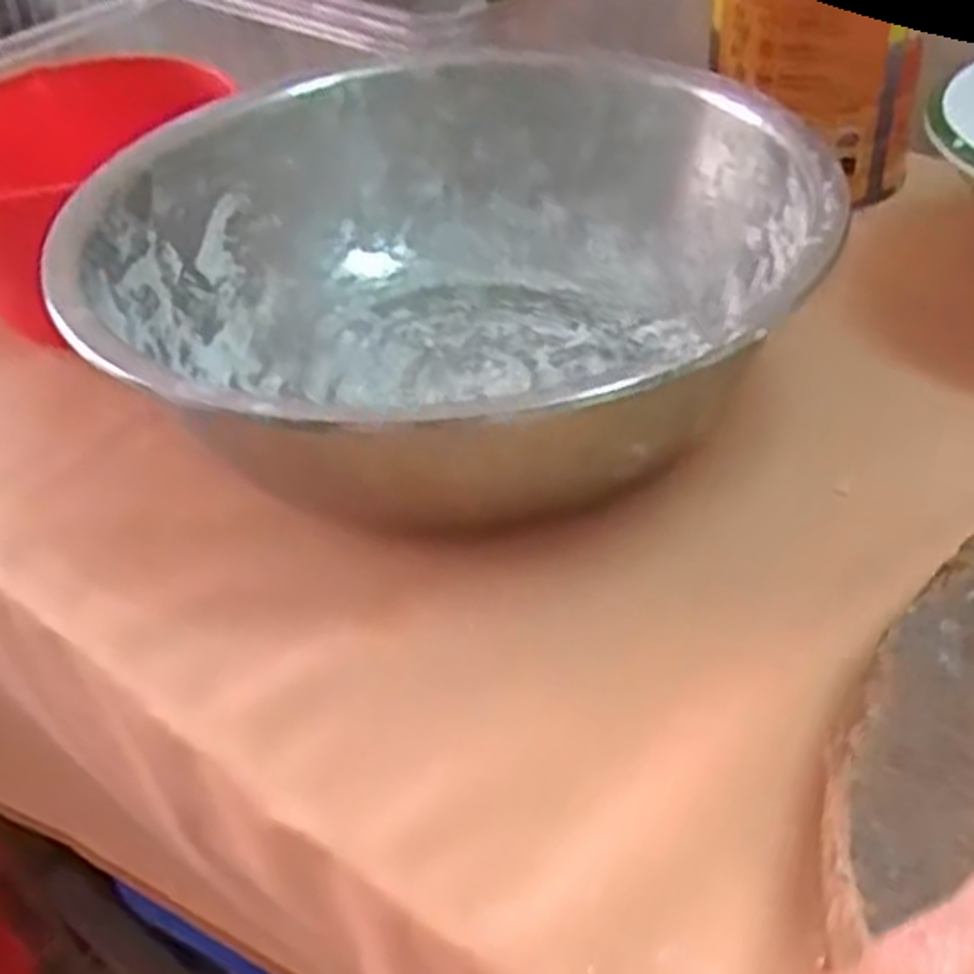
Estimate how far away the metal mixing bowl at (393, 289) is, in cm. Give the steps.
Endpoints: (63, 340), (849, 188)
Physical span ≈ 39.4 cm
Apparent span = sqrt((849 - 63)^2 + (340 - 188)^2) = 801 px
Focal length ≈ 1180 px
Distance = focal length * physical span / apparent span = 1180 * 39.4 / 801 = 58.0 cm
